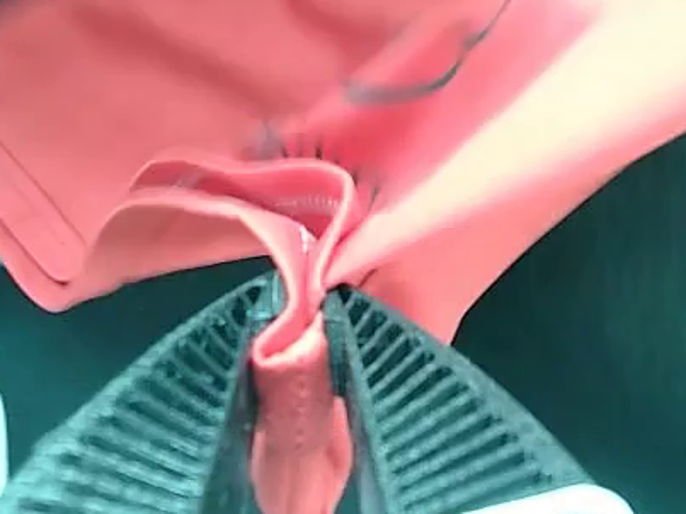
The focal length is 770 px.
<question>Compute the depth of the spot at (79, 365) in camera coordinates. Use centimeters.</question>
<answer>31.5</answer>
<question>From where this photo was taken, how far away is the spot at (31, 324)? Use centimeters.</question>
<answer>31.8</answer>
<question>Are the camera and the spot at (215, 150) separated by more than 40 cm? Write 1 for yes and 0 for no.</question>
<answer>0</answer>
<question>Guess how far the spot at (79, 361) is from the lens. Use centimeters.</question>
<answer>31.6</answer>
<question>If you measured straight from the spot at (2, 0) to the spot at (79, 365) with a ruler, what would you get? Use centimeters.</question>
<answer>15.5</answer>
<question>What is the depth value of the spot at (508, 356)? Use centimeters.</question>
<answer>29.6</answer>
